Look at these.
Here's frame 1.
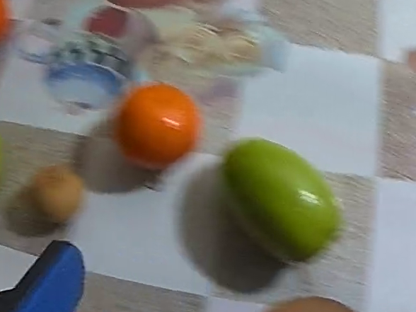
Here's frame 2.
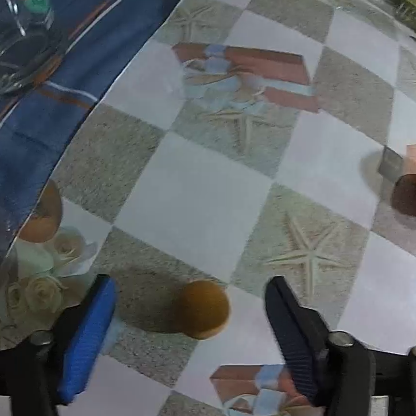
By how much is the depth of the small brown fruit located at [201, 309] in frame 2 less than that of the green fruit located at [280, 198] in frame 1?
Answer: 3.0 centimetres
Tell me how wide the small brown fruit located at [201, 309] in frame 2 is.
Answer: 2.5 centimetres
